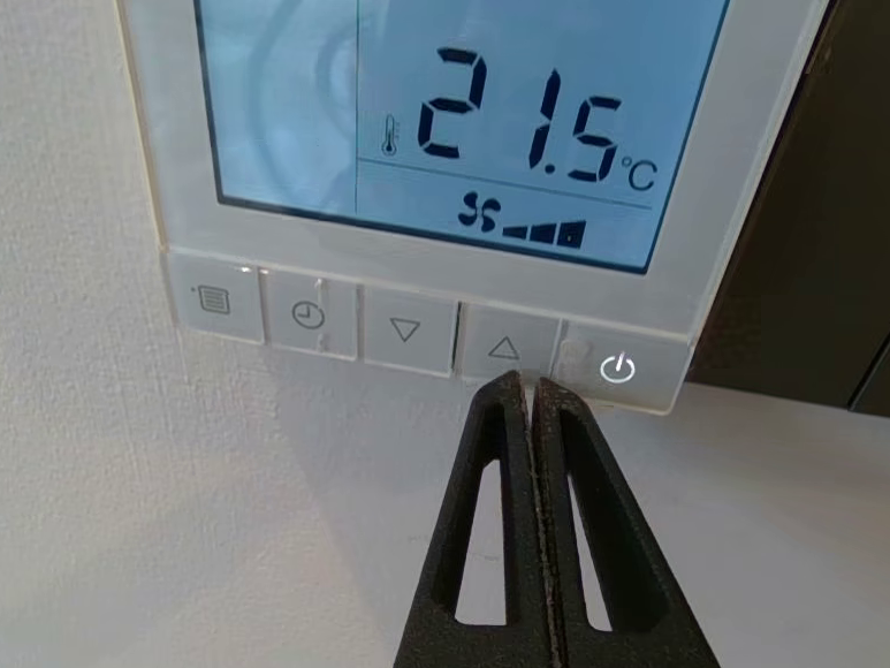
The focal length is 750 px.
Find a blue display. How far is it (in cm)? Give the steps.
Pixel: (473, 122)
Opposite edges: (212, 136), (686, 136)
Apparent size = 686 − 212 = 474 px
Real size ≈ 6.4 cm
Distance = focal length × real size / apparent size = 750 × 6.4 / 474 = 10.1 cm
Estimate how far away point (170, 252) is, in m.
0.12
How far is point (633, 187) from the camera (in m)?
0.10
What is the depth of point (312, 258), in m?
0.11
